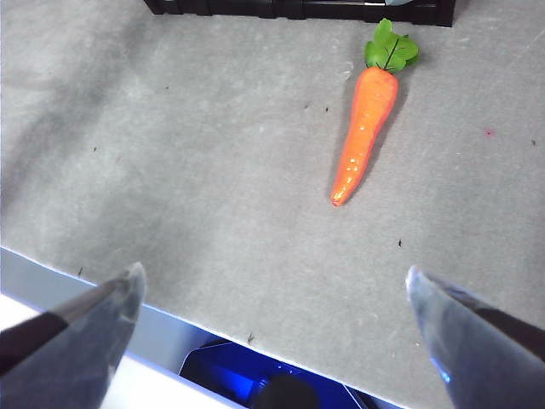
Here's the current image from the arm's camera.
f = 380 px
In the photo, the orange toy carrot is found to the right of the gripper.
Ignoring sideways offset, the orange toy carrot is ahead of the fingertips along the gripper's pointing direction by 27.9cm.
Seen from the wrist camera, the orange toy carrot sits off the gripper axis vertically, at 7.4cm up.
